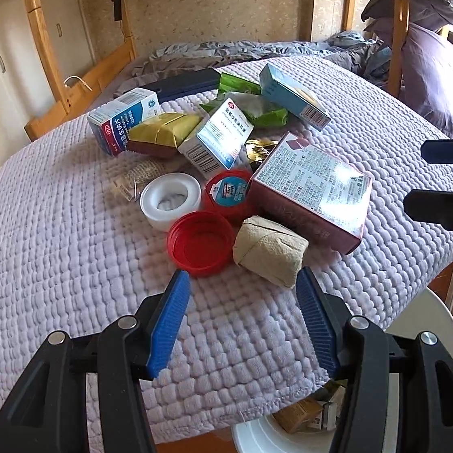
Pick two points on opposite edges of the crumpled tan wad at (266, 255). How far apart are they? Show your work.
Real span ≈ 3.3 cm
Endpoints: (257, 274), (282, 226)
Apparent span = √((282 - 257)² + (274 - 226)²) = 54 px
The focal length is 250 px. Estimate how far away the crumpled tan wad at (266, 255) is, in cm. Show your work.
Depth = focal length × real span / apparent span = 250 × 3.3 / 54 = 15.3 cm
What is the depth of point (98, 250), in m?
0.18
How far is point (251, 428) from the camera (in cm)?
18.8
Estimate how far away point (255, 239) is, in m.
0.15
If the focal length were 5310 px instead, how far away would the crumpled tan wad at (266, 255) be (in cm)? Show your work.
Depth = focal length × real span / apparent span = 5310 × 3.3 / 54 = 324.5 cm
